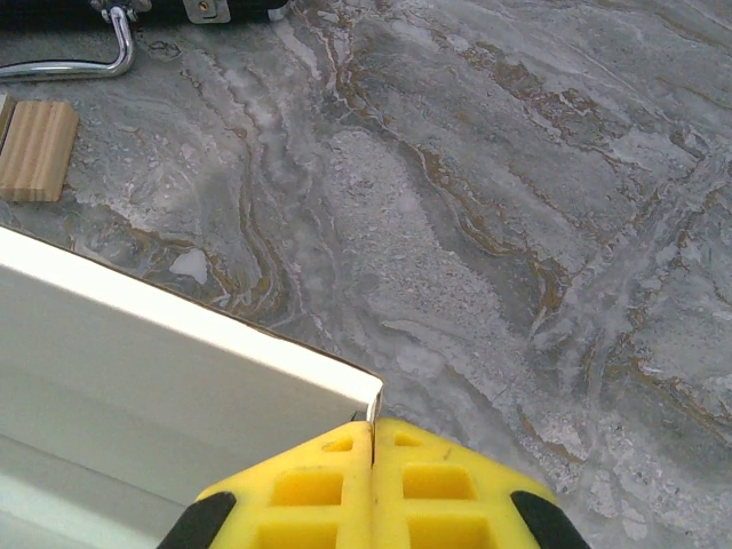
The spot at pixel (611, 71) is how far from the camera (inches)? Just the number.
12.2
Measure the spot at pixel (569, 127) to the spot at pixel (703, 478), straight line. Report lengths in inches. Just the number.
8.4
How far off is the spot at pixel (686, 434) from whoever took this picture (inches)? Just the number.
8.8
Camera-wise, the spot at pixel (617, 222) or the spot at pixel (703, 478), which is closer?
spot at pixel (703, 478)
Which sits closer to the camera, the spot at pixel (388, 469) or the spot at pixel (569, 127), in this frame?
spot at pixel (388, 469)
Taking 7 inches as the threshold, is the spot at pixel (676, 117) beyond it from the camera?
Yes
Estimate how far the spot at pixel (388, 469) lies from the spot at pixel (611, 71) in the physical scene. Report lengths in inches. Just the number.
13.3
